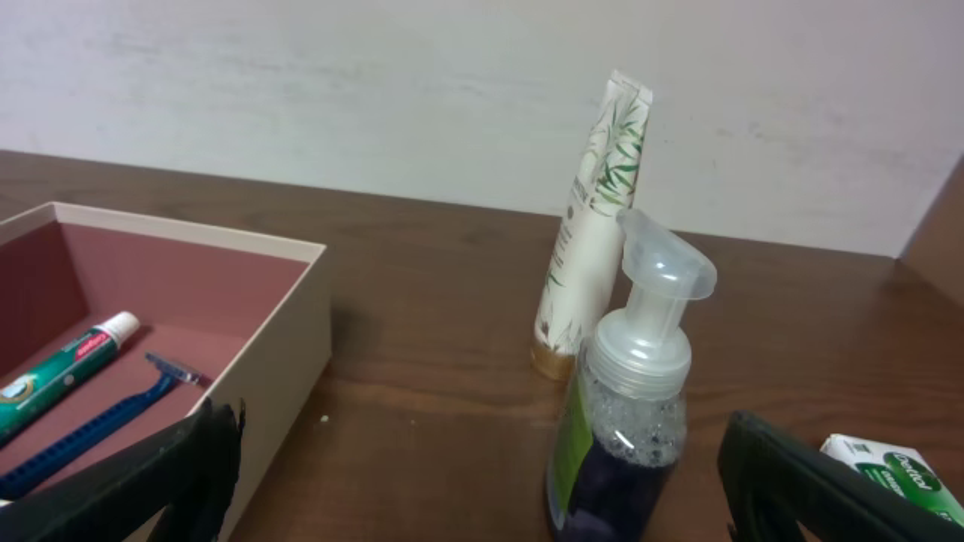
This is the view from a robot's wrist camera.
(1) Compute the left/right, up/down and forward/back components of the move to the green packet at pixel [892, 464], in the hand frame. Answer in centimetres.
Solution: right by 24cm, down by 15cm, forward by 14cm
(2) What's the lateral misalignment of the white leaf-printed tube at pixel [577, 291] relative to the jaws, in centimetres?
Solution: right by 6cm
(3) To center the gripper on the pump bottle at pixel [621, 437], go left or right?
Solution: right
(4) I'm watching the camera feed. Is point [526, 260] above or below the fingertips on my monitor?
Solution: above
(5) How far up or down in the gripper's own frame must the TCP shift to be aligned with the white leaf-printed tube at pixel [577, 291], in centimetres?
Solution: down by 7cm
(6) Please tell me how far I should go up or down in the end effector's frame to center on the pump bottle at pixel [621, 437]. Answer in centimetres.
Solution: down by 7cm
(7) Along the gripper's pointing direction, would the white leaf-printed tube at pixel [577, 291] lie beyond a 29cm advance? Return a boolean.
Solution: false
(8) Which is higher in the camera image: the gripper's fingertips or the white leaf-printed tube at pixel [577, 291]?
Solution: the white leaf-printed tube at pixel [577, 291]
